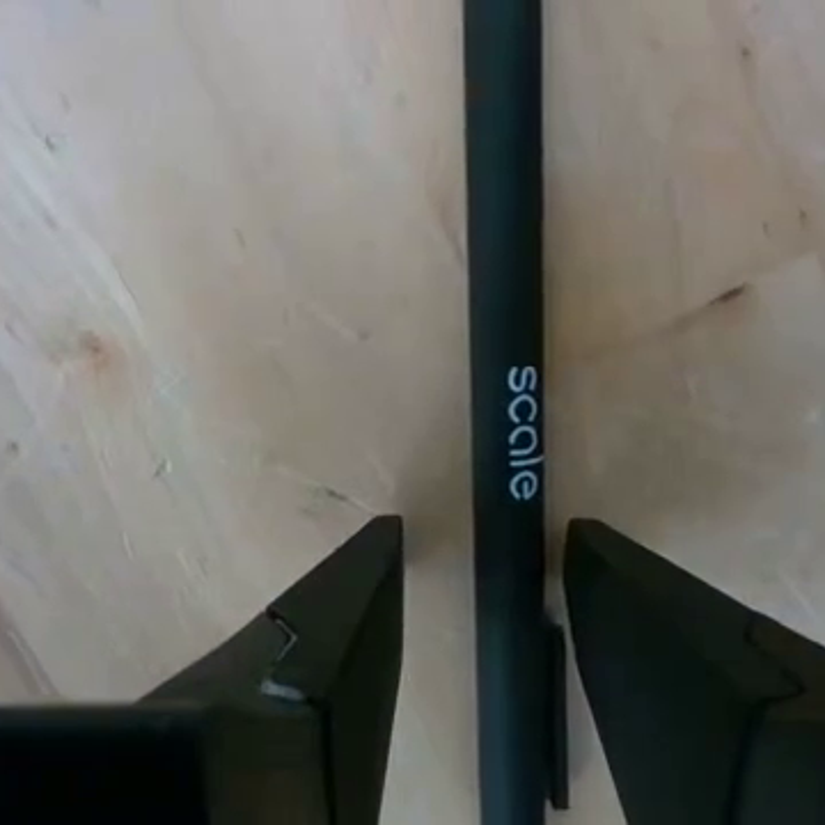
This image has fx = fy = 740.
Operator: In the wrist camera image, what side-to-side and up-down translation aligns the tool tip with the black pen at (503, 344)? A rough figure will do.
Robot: 0 cm to the right; 3 cm up
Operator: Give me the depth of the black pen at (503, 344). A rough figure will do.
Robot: ~10 cm
